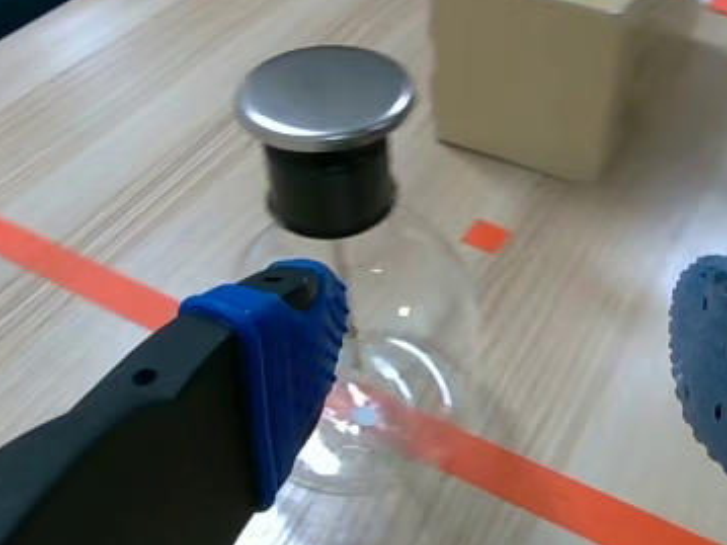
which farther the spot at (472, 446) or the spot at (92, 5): spot at (92, 5)
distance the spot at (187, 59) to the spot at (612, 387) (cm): 36.3
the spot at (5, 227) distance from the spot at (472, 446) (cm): 27.6
